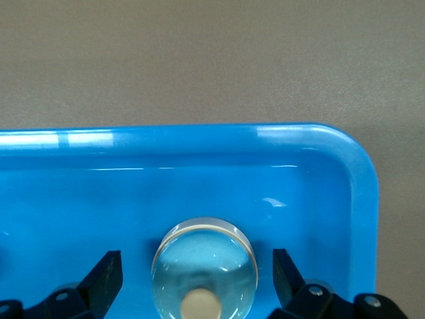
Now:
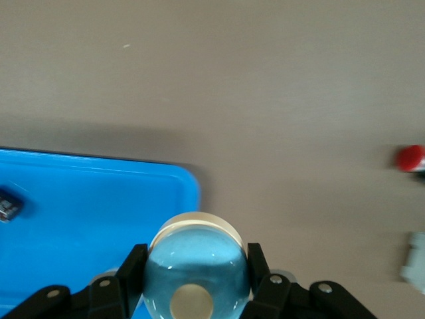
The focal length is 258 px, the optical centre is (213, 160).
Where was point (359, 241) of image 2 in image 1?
out of view
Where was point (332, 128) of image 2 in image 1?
out of view
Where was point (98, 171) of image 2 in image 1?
[127, 167]
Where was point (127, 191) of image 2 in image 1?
[193, 205]
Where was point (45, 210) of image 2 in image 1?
[24, 262]
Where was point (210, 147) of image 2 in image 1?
[363, 88]
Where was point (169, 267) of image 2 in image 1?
moved
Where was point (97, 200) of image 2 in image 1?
[129, 230]
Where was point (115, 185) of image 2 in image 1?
[165, 194]
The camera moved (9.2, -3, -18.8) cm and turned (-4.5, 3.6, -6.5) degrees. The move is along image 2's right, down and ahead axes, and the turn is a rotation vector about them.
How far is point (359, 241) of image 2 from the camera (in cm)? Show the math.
In image 1: out of view, so can't triangulate
Depth: about 37.4 cm
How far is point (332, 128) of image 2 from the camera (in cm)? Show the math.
In image 1: out of view, so can't triangulate
Depth: about 34.6 cm
